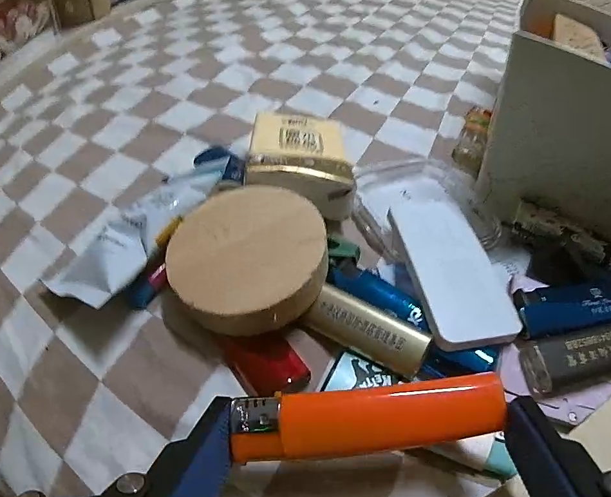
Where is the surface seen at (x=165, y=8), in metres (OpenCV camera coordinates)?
(-0.227, -0.370, 0.503)

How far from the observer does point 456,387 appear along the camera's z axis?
0.329ft

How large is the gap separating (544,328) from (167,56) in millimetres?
414

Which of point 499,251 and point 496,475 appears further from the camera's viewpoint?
point 499,251

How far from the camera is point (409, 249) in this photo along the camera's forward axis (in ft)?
0.546

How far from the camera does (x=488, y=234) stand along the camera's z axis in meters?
0.197

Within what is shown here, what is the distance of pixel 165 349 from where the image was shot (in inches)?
5.92

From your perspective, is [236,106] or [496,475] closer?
[496,475]

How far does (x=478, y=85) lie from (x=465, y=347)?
0.306 meters

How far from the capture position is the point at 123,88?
12.67 inches

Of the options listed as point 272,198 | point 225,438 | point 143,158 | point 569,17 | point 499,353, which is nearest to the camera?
point 225,438

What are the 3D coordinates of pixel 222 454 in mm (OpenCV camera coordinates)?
(-24, 54, 95)

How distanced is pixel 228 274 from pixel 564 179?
0.172m

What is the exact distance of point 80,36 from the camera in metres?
0.439

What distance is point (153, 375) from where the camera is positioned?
0.143m

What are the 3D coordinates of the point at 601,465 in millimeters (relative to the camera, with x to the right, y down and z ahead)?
(98, 72, 90)

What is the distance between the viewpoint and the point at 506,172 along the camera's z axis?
0.192 m

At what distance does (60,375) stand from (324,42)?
0.396 metres

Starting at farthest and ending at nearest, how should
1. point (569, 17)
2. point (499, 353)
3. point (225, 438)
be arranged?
1. point (569, 17)
2. point (499, 353)
3. point (225, 438)

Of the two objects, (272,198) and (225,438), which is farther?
(272,198)

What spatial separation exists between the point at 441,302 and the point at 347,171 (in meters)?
0.079

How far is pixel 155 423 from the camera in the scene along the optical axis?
0.427 feet

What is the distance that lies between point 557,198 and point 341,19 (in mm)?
404
